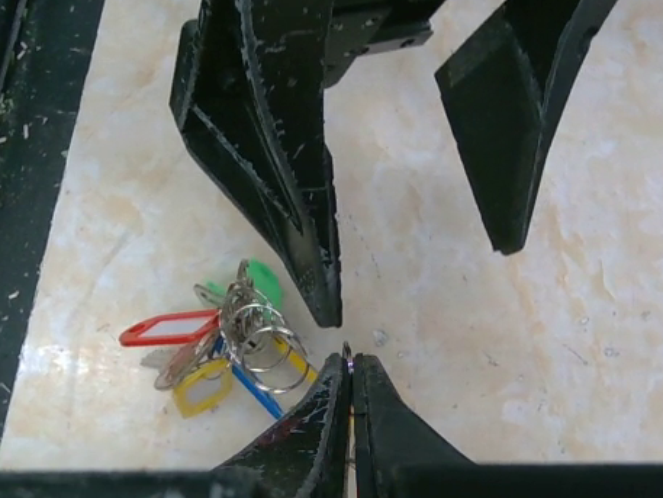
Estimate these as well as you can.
1. what move in the camera's directions, left/right, up/down and forward/back, gets the yellow tag at (202, 391) to where the red-capped key at (179, 328) is? In centimetres, please. Positive means right and down and forward.
-1.1, -2.9, -0.1
2. Is a gripper opening of 4 centimeters wide enough to fit around the yellow tag?
yes
